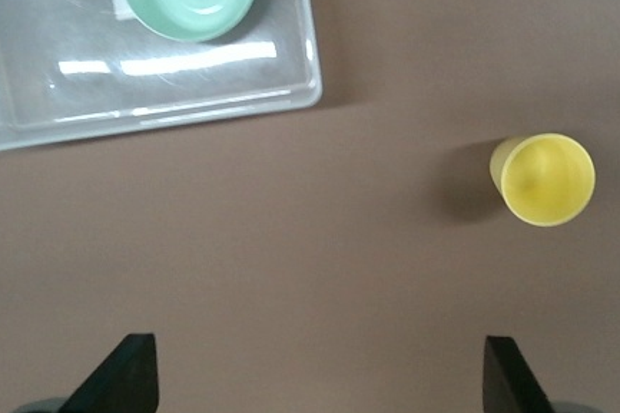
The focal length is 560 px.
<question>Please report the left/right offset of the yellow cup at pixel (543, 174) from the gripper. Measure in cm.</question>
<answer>Looks like 18.9 centimetres to the right.</answer>
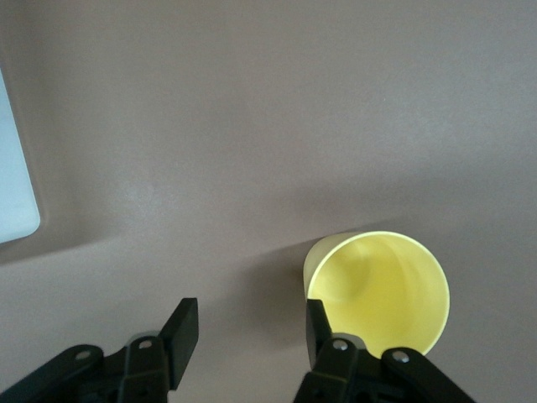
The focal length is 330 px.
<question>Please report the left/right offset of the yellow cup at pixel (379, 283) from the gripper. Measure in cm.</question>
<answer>Looks like 9.0 centimetres to the right.</answer>
